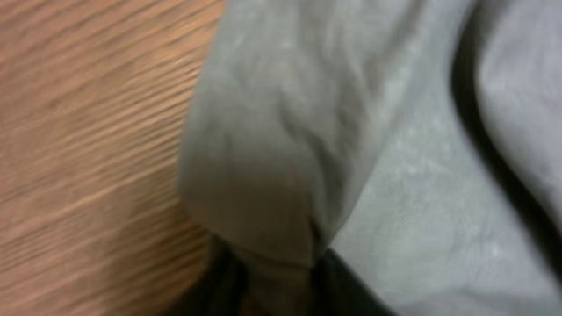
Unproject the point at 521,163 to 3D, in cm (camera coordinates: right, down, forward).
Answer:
(8.6, 0.2, 10.2)

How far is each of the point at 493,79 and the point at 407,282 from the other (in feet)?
0.27

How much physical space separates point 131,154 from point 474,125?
0.423 ft

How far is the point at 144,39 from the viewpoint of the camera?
11.3cm

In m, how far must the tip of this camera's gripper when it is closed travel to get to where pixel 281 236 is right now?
0.008

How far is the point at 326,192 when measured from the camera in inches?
3.99

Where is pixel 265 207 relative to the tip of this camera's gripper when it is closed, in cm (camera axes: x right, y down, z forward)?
(-0.5, -1.6, 0.7)

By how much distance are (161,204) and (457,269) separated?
0.358ft

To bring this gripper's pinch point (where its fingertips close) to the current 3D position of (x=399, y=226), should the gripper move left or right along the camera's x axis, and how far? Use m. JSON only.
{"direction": "right", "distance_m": 0.043}

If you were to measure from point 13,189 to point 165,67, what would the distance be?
0.07 m

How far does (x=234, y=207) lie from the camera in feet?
0.34

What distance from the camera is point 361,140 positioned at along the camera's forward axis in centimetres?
10.3

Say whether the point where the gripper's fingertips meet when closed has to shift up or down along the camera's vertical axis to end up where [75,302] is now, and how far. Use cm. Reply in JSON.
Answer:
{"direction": "down", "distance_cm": 1.8}

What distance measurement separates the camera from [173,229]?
0.10 metres

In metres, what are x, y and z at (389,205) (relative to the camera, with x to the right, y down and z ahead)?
(0.038, 0.017, 0.102)

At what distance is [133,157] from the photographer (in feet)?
0.35

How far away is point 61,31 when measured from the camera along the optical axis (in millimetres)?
114

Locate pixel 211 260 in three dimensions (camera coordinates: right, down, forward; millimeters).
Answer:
(-25, 36, 102)

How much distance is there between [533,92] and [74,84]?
0.18 meters

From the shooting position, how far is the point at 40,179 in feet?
0.35

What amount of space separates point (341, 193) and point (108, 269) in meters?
0.09

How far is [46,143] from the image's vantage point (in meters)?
0.11
